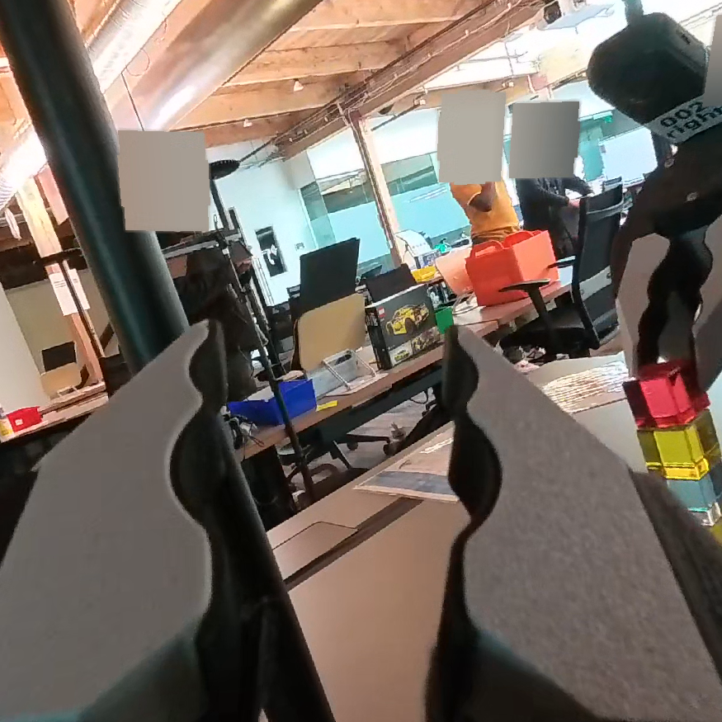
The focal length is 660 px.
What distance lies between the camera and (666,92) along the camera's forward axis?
1.162 ft

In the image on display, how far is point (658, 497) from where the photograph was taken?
0.089 m

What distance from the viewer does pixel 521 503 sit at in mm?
88

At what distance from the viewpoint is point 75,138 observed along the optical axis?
0.800ft

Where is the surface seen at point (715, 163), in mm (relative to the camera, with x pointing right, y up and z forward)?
(186, 99, 360)

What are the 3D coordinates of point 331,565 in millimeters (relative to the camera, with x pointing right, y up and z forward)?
(-34, -250, 772)

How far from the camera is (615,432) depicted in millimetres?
905

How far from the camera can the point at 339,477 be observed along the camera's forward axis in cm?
295.0

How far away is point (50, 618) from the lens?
0.070m

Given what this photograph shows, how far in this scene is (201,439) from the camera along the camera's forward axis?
0.100 metres

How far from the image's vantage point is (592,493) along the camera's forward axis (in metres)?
0.090
